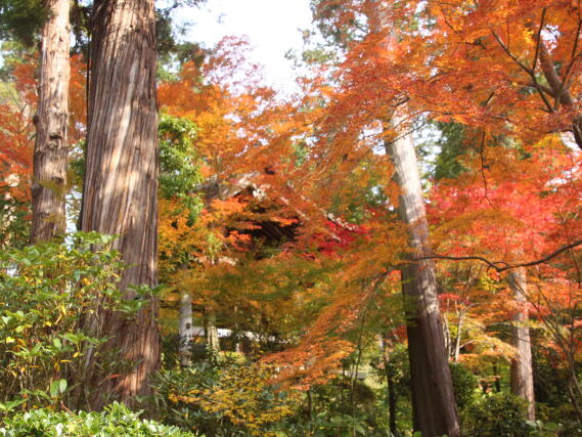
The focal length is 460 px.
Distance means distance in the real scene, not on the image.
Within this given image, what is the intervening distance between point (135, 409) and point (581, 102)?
412cm

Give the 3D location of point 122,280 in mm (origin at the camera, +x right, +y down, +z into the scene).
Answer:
(-1171, 433, 3162)

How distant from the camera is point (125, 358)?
294cm

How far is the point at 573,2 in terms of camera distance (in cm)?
437

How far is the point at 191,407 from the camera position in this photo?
3.99 m

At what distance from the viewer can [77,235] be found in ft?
8.18

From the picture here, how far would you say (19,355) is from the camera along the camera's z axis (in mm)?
2086

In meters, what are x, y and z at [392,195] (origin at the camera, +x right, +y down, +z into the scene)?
(1.67, -0.37, 7.64)

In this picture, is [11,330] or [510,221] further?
[510,221]

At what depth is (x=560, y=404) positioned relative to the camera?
377 inches

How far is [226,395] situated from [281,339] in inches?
130

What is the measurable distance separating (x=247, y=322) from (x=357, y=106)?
4005 mm

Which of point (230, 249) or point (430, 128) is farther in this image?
point (430, 128)

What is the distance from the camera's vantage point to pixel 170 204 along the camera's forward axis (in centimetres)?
848

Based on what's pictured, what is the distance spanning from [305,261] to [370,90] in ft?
10.9

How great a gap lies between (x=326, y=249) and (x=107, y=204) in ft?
19.1

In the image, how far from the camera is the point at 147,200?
3.45m

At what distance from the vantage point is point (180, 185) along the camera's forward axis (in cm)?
866

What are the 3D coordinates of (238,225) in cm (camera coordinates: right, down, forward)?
(-107, 15, 944)

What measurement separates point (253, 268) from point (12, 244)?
13.8 feet

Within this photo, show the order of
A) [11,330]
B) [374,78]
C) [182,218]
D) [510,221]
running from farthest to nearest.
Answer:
[182,218]
[510,221]
[374,78]
[11,330]

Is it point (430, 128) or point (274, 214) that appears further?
point (430, 128)

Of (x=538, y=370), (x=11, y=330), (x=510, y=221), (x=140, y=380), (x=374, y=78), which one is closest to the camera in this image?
(x=11, y=330)
